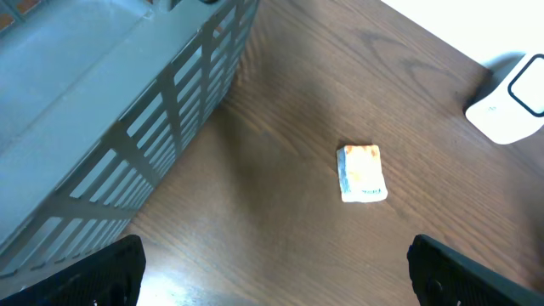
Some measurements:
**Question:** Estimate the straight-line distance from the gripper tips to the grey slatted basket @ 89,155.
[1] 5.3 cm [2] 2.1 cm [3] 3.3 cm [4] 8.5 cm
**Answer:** [4] 8.5 cm

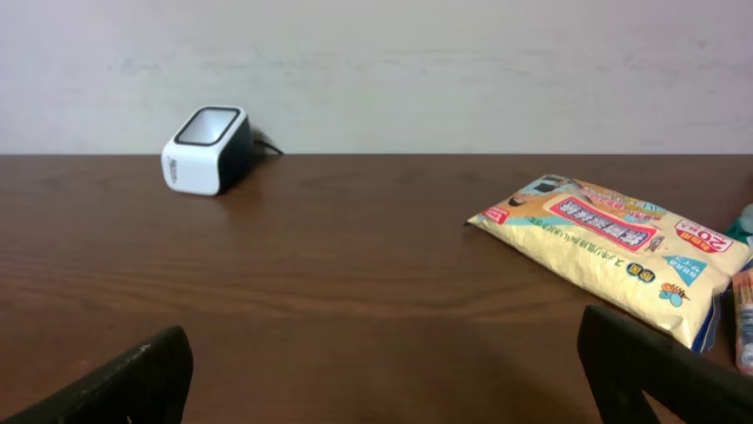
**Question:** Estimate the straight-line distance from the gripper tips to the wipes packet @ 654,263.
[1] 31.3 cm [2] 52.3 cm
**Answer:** [1] 31.3 cm

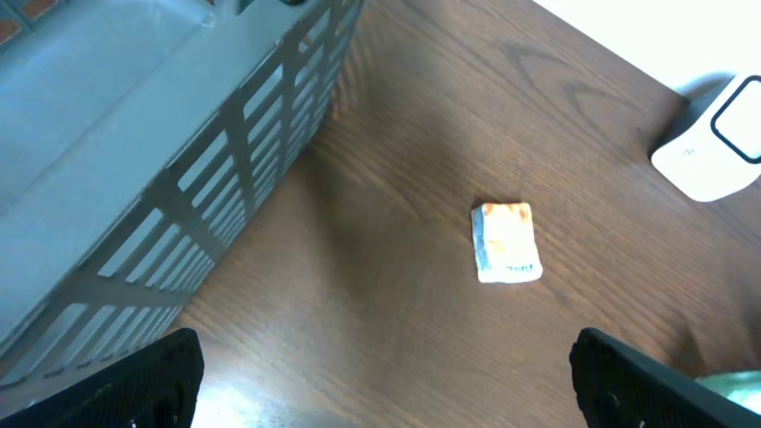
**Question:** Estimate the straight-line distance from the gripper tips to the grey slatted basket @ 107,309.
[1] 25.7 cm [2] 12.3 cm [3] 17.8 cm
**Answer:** [2] 12.3 cm

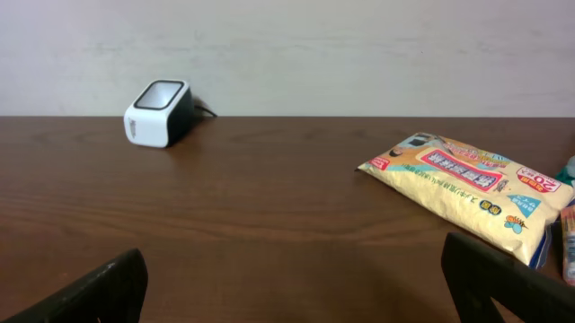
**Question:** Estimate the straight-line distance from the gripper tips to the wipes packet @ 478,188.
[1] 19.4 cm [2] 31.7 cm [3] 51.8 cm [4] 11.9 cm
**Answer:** [2] 31.7 cm

